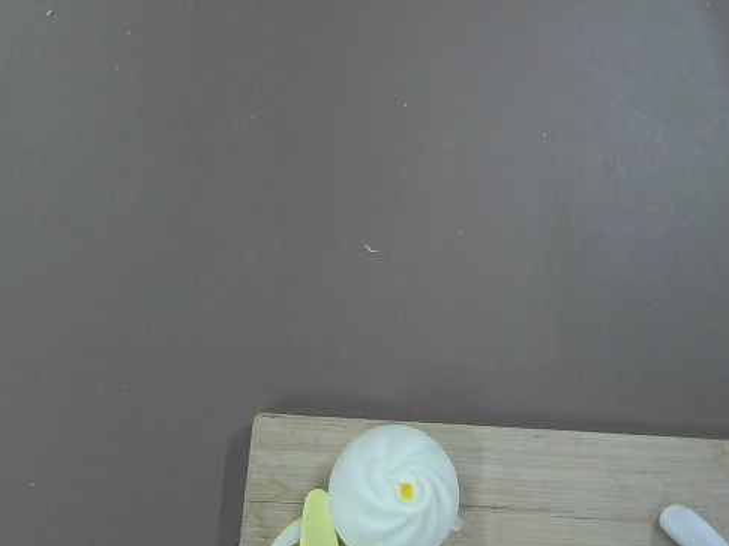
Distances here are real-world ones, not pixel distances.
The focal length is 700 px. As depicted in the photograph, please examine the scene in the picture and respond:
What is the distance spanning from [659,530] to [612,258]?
0.486 feet

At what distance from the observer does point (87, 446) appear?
0.341m

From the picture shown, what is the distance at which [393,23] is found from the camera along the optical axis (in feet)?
1.424

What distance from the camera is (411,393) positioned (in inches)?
14.38

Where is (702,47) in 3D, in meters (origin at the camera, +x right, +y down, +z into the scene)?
(0.224, -0.150, 0.455)

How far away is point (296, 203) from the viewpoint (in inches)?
15.38

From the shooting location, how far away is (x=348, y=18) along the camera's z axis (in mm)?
431

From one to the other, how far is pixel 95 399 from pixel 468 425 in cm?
18.5

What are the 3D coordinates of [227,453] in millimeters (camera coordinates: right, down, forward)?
(-68, 89, 347)

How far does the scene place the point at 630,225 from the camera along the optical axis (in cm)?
40.9

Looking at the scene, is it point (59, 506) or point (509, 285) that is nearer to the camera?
point (59, 506)

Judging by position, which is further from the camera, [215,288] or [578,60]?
[578,60]

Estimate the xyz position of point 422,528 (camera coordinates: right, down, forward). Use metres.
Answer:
(0.025, 0.109, 0.297)

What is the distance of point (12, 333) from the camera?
13.89 inches

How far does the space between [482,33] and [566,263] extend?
15.7cm

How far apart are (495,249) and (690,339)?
0.122m

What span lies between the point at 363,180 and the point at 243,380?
130 millimetres

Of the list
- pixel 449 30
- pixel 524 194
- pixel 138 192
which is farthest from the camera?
pixel 449 30

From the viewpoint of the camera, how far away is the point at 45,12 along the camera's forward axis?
0.409m

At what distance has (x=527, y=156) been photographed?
41.6 cm

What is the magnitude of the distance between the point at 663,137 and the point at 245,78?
0.259 metres

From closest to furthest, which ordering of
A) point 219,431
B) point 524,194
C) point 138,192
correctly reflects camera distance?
1. point 219,431
2. point 138,192
3. point 524,194
